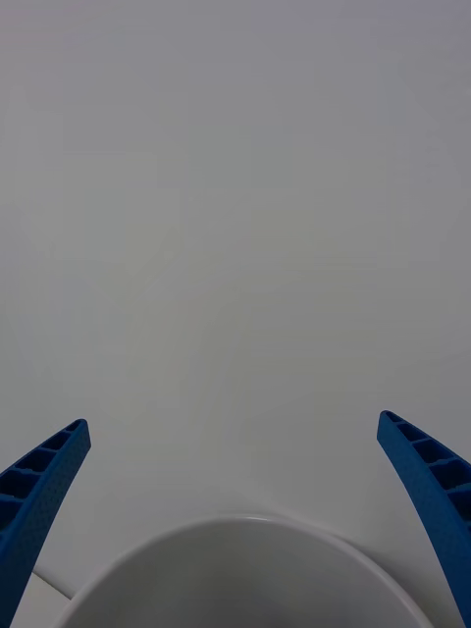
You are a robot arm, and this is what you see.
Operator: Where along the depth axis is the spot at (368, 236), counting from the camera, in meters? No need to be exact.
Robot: 0.21 meters
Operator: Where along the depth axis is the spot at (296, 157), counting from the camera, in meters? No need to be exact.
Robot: 0.23 meters
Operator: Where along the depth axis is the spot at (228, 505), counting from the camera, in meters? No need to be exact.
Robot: 0.30 meters
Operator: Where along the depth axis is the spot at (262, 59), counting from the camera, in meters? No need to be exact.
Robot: 0.23 meters
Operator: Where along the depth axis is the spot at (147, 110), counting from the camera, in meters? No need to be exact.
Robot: 0.28 meters
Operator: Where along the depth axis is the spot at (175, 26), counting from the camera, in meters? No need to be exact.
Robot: 0.26 meters
